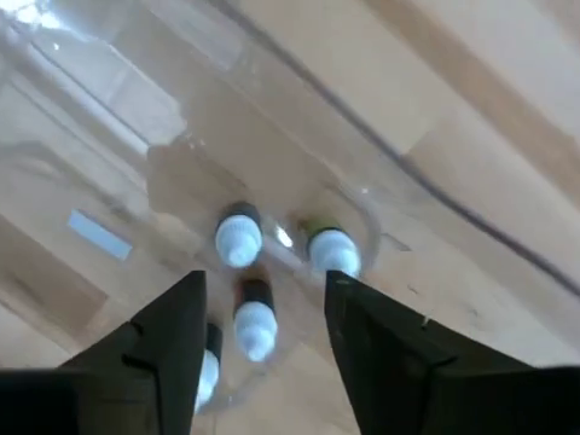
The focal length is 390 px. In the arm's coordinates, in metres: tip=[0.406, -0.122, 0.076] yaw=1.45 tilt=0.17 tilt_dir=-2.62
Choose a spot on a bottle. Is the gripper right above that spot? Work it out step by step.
Bottle: at (238, 233)
Spot straight below the gripper: (272, 219)
Offset right in the picture ≈ -0.013 m
Offset up in the picture ≈ 0.004 m
Picture right, in the arm's axes = (cos(yaw), sin(yaw)) = (cos(1.45), sin(1.45)) = (0.121, 0.993)
Picture up, in the arm's axes = (-sin(yaw), cos(yaw)) = (-0.993, 0.121)
Move = offset right · picture right + offset up · picture up = -0.013 · (0.121, 0.993) + 0.004 · (-0.993, 0.121) = (-0.006, -0.012) m
New position = tip + move = (0.406, -0.122) + (-0.006, -0.012) = (0.400, -0.134) m
Distance to move = √((-0.006)² + (-0.012)²) = 0.013 m
Lined up (within 0.02 m)? 0.013 < 0.02, so yes
